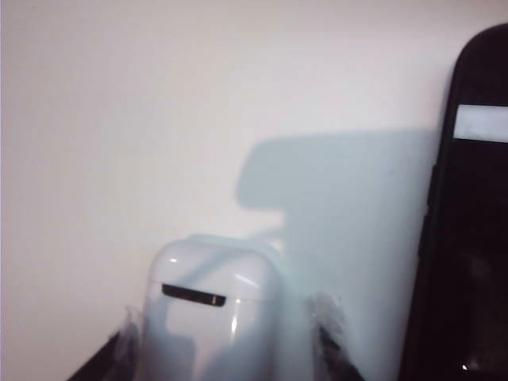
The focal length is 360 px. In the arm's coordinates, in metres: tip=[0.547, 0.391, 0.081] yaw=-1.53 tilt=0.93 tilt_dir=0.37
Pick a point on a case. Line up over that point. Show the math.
Case: pixel (210, 309)
Spot straight below the gripper: (232, 329)
Gap right in the image ≈ -0.006 m
Gap up in the image ≈ 0.005 m
Image right, in the arm's axes = (cos(yaw), sin(yaw)) = (cos(-1.53), sin(-1.53)) = (0.041, -0.999)
Image up, in the arm's axes = (-sin(yaw), cos(yaw)) = (0.999, 0.041)
Move = gap right × image right + gap up × image up = -0.006 × (0.041, -0.999) + 0.005 × (0.999, 0.041) = (0.005, 0.006) m
Target = tip + move = (0.547, 0.391) + (0.005, 0.006) = (0.552, 0.397) m
Length of the move = √(0.005² + 0.006²) = 0.008 m
Lined up already (within 0.02 m)? 0.008 < 0.02, so yes
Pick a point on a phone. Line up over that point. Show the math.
Phone: pixel (468, 239)
Spot straight below the gripper: (232, 329)
Gap right in the image ≈ 0.061 m
Gap up in the image ≈ 0.024 m
Image right, in the arm's axes = (cos(yaw), sin(yaw)) = (cos(-1.53), sin(-1.53)) = (0.041, -0.999)
Image up, in the arm's axes = (-sin(yaw), cos(yaw)) = (0.999, 0.041)
Move = gap right × image right + gap up × image up = 0.061 × (0.041, -0.999) + 0.024 × (0.999, 0.041) = (0.026, -0.060) m
Target = tip + move = (0.547, 0.391) + (0.026, -0.060) = (0.573, 0.331) m
Length of the move = √(0.026² + (-0.060)²) = 0.065 m
Lined up already (within 0.02 m)? 0.065 ≥ 0.02, so no
